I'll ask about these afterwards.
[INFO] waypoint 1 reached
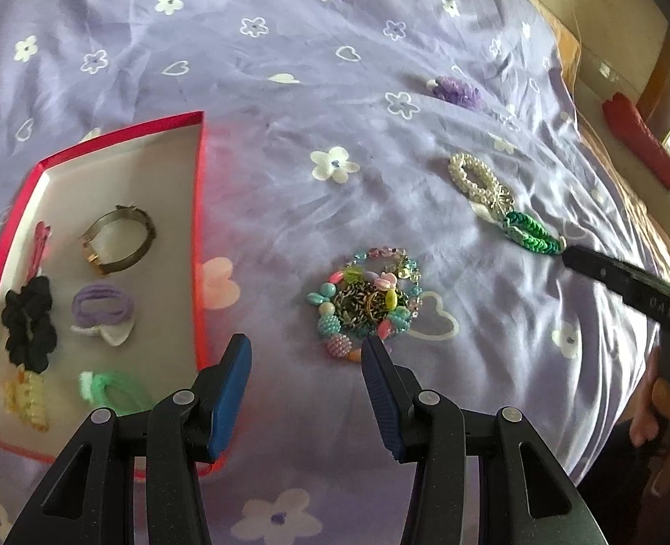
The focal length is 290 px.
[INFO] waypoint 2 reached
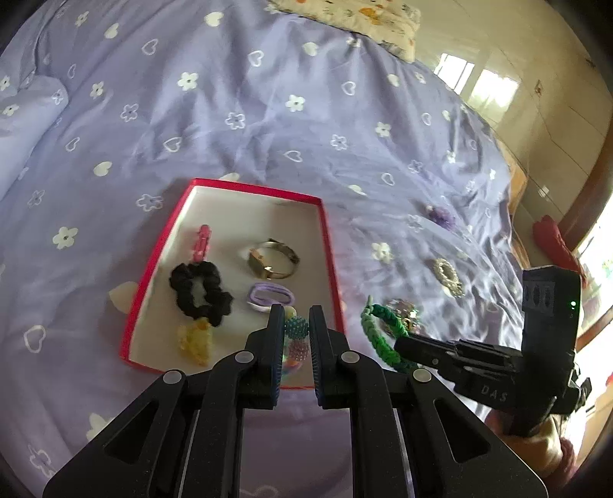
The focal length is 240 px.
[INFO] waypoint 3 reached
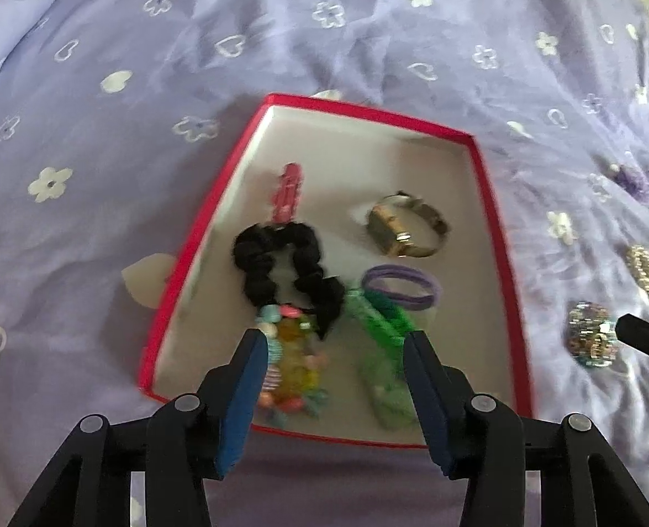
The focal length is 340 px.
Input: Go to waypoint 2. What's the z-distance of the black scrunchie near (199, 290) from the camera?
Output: 9.2 inches
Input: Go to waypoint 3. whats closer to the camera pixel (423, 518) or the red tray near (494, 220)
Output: pixel (423, 518)
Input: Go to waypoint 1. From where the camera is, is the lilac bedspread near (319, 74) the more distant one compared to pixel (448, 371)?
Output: yep
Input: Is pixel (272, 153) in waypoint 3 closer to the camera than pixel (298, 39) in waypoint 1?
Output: yep
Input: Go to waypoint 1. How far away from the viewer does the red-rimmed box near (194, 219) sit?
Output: 6.3 inches
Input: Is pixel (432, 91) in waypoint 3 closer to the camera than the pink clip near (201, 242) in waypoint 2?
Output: nope
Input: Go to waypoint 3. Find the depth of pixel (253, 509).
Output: 5.2 inches
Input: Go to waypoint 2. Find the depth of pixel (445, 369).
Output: 5.0 inches
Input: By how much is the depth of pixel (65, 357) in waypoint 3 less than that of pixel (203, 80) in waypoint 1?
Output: 4.3 inches
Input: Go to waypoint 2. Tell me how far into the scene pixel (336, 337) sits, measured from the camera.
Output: 3.7 inches
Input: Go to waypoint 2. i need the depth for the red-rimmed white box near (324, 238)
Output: 13.0 inches
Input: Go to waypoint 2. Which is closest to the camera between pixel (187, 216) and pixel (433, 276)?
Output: pixel (187, 216)
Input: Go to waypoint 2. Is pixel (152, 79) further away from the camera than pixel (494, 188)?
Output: nope
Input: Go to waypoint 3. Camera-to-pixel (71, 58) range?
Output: 11.4 inches
